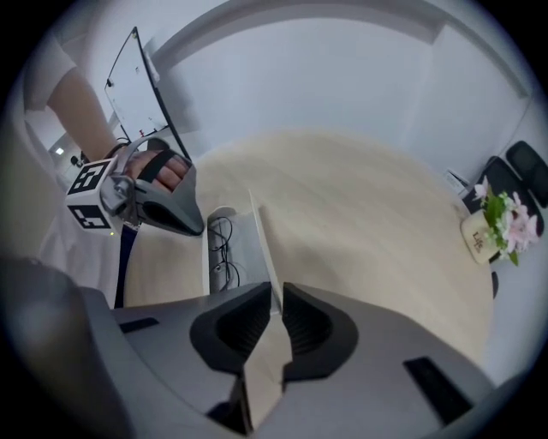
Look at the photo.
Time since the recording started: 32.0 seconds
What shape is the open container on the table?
Rectangular, like a shallow box
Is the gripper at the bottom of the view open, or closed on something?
It is closed on a thin, pale panel.
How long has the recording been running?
It has been running for 32.0 seconds.
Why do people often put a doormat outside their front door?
It lets people wipe dirt off their shoes before going inside.
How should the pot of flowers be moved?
Hold the pot, keep it upright
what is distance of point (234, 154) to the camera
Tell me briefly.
379 millimetres, roughly.
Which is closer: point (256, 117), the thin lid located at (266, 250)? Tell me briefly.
The thin lid located at (266, 250) is in front.
